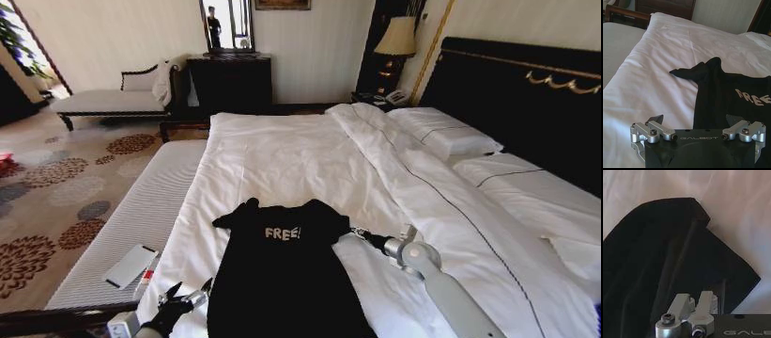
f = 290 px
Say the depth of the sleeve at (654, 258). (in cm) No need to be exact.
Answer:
34
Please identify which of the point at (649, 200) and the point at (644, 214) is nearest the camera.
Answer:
point at (644, 214)
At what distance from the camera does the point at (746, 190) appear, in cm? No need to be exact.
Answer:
29
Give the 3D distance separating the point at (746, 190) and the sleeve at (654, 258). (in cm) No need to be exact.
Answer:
13
